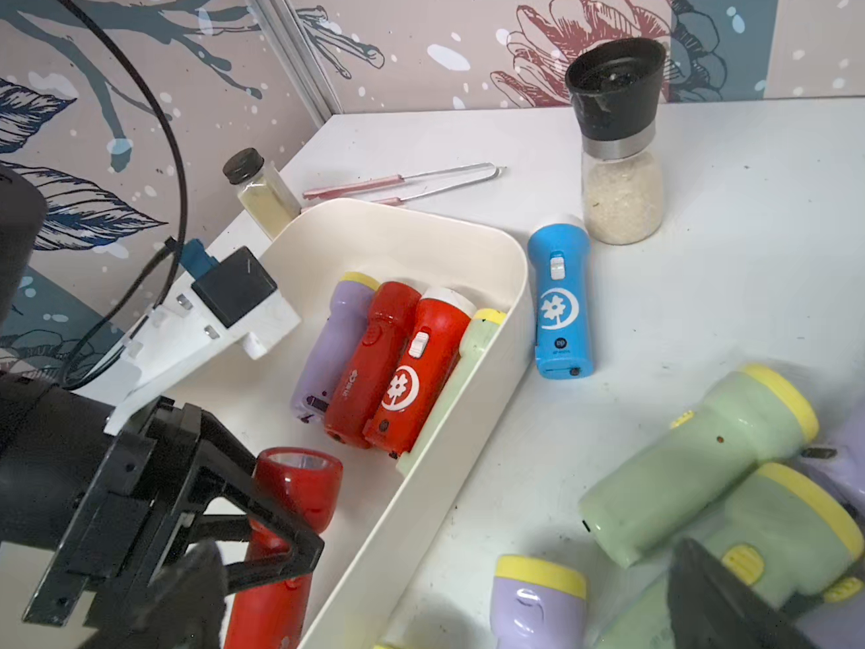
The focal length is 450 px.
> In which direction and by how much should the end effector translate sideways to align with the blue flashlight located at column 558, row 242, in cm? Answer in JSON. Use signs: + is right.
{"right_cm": 8.1}
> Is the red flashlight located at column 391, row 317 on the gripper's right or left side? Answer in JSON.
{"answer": "left"}
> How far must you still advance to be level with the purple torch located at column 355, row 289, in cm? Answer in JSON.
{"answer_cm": 28.1}
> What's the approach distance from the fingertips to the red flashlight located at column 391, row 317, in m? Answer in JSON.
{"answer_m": 0.244}
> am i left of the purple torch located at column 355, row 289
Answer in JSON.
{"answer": false}
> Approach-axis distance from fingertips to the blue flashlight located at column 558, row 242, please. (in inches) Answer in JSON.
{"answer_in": 10.2}
